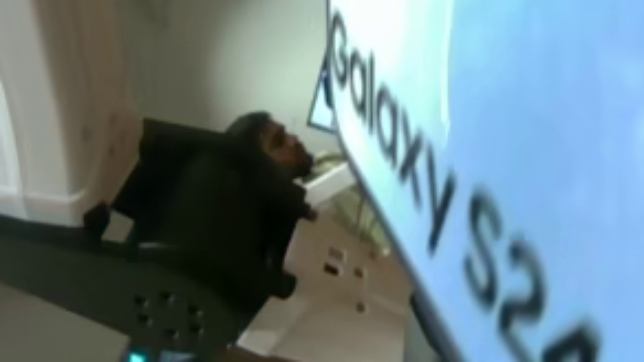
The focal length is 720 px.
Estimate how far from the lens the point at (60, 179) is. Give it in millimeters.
Approx. 297 mm
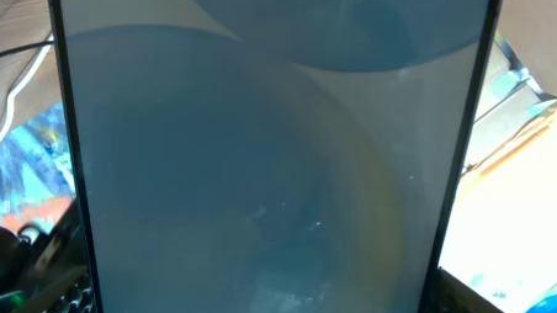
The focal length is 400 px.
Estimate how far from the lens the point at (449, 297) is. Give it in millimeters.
Approx. 83 mm
